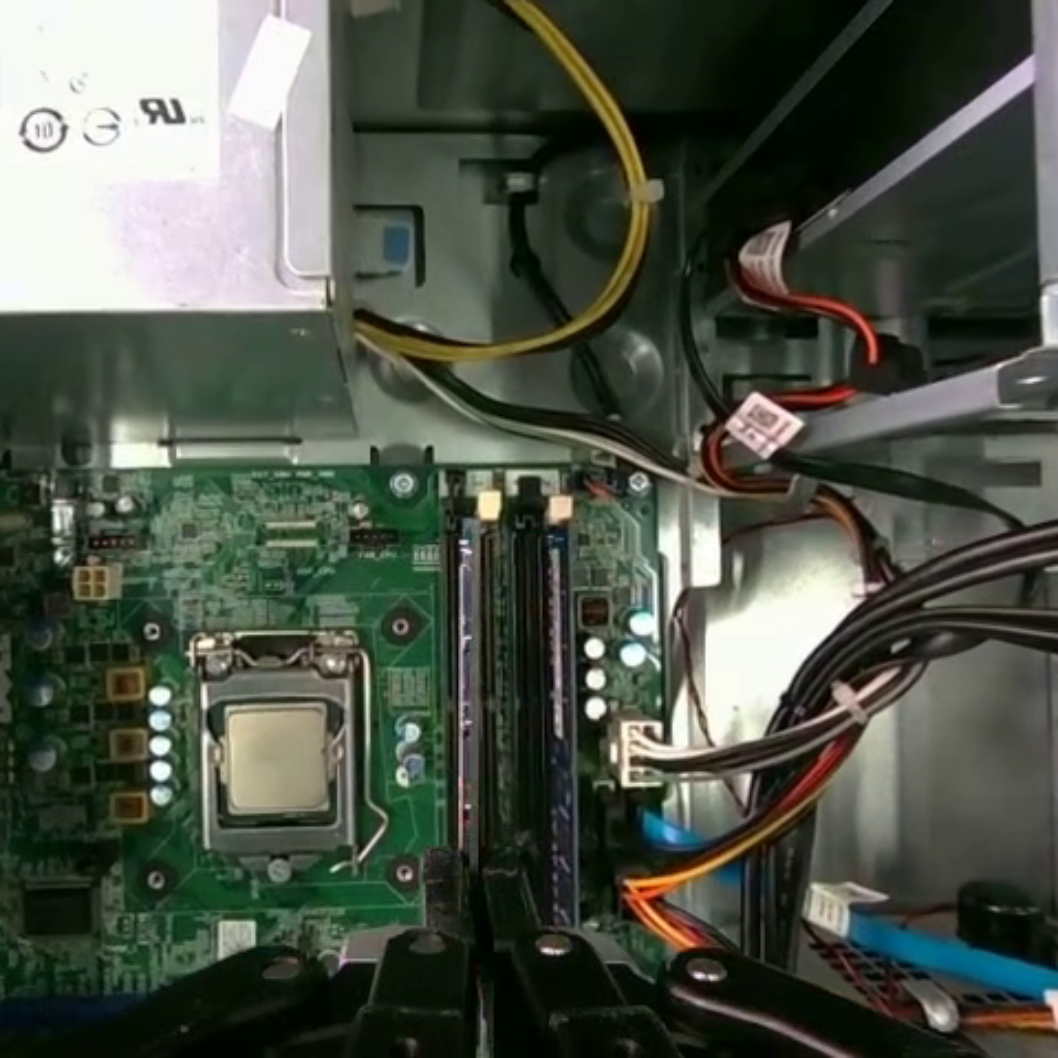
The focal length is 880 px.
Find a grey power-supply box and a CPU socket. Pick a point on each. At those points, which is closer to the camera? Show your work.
Grey power-supply box: at (23, 221), depth ≈ 12.4 cm
CPU socket: at (283, 695), depth ≈ 26.0 cm
Depths: 12.4 < 26.0
Answer: grey power-supply box
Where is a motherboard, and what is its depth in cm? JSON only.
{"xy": [210, 695], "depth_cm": 25.9}
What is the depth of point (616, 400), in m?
0.282
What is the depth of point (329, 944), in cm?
26.5
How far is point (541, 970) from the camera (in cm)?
10.5
